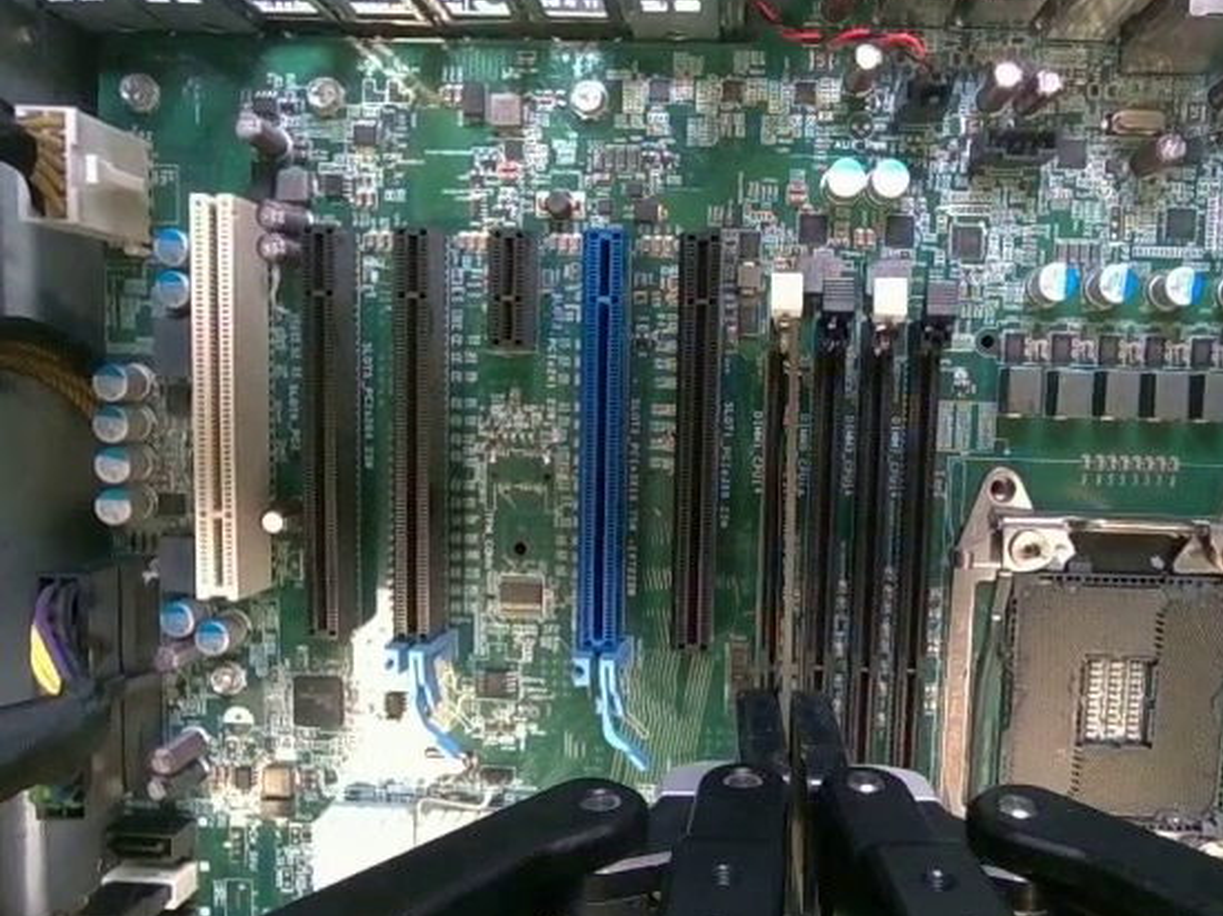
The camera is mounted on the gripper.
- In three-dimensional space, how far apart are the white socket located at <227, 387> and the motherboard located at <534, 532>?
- Approximately 7.0 cm.
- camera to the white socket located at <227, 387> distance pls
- About 18.1 cm from the camera.
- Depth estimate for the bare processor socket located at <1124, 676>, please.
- Looks like 19.4 cm.
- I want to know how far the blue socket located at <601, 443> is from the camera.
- Looks like 18.8 cm.
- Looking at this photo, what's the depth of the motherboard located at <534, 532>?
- Approximately 19.7 cm.
